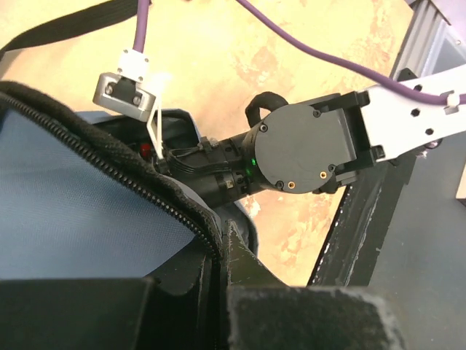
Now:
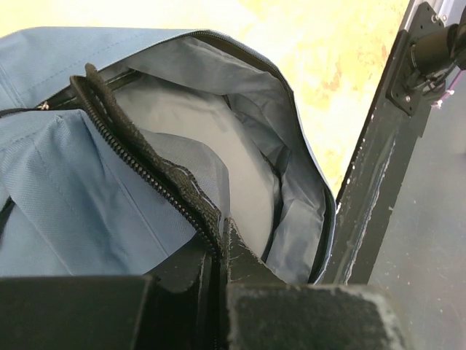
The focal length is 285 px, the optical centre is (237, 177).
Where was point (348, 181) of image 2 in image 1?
[336, 223]
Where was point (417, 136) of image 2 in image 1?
[403, 184]
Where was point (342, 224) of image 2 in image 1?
[331, 262]
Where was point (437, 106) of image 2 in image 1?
[422, 156]
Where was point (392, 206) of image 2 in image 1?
[380, 247]
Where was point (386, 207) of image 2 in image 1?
[373, 248]
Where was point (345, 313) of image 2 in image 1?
on the gripper
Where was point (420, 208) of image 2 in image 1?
[408, 250]
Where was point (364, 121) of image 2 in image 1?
hidden
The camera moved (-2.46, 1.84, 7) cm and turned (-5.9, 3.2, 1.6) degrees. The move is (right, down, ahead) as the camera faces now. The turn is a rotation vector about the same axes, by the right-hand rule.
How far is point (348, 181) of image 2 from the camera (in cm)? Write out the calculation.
Match in image 1: (336, 223)
Lens distortion: small
Corrected for the turn = (336, 223) rotated by (5.9, -3.2, -1.6) degrees = (318, 190)
Shift in x = 318 - 348 = -30 px
Pixels from centre = 318 - 237 = 81 px
Depth = (focal length * move right - pixels from centre * move ahead) / shift = (285 * (-2.46) - 81 * 7) / (-30) = (-701.1 - 567) / (-30) = -1268.1 / (-30) = 42.3 cm
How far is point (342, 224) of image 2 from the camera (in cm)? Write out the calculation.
Match in image 1: (331, 262)
Lens distortion: small
Corrected for the turn = (331, 262) rotated by (5.9, -3.2, -1.6) degrees = (313, 227)
Shift in x = 313 - 342 = -29 px
Pixels from centre = 313 - 237 = 76 px
Depth = (focal length * move right - pixels from centre * move ahead) / shift = (285 * (-2.46) - 76 * 7) / (-29) = (-701.1 - 532) / (-29) = -1233.1 / (-29) = 42.5 cm
